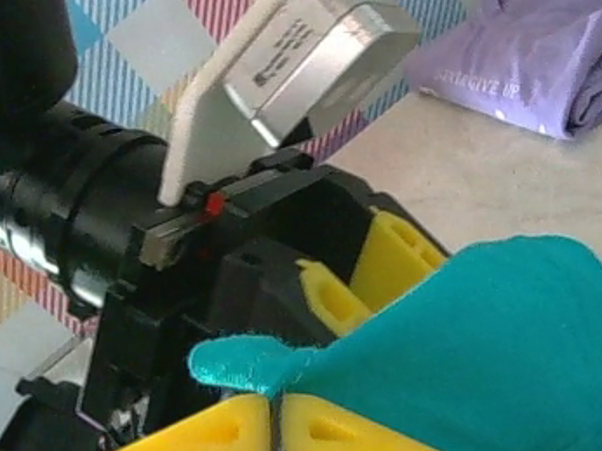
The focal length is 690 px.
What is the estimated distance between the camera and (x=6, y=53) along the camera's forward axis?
17.7 centimetres

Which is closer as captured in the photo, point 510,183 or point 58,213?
point 58,213

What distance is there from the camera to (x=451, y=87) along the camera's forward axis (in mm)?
660

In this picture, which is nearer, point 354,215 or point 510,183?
point 354,215

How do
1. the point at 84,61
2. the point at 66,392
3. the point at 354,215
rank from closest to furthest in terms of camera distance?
the point at 354,215, the point at 66,392, the point at 84,61

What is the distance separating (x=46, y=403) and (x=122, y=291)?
1.113 ft

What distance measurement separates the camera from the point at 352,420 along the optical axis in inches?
3.26

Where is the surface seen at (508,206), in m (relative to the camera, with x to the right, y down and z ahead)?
(0.164, -0.016, 0.549)

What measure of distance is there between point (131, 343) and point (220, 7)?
602mm

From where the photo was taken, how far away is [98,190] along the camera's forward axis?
0.20m

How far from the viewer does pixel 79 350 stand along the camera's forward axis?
0.79 metres

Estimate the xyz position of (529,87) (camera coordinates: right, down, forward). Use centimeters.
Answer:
(18.9, -11.5, 57.0)

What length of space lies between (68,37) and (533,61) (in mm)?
470

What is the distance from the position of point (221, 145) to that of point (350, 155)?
556 millimetres

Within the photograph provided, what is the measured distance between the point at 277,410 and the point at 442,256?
0.500 ft

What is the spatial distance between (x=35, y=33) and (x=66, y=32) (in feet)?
0.05

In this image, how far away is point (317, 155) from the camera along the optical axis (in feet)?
2.69

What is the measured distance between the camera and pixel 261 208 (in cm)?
18.8

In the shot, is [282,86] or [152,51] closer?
[282,86]

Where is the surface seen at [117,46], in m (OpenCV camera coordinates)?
(-0.191, -0.187, 0.691)

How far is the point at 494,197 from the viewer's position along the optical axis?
1.852 ft

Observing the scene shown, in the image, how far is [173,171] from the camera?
0.617ft

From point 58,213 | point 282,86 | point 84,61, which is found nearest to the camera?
point 282,86
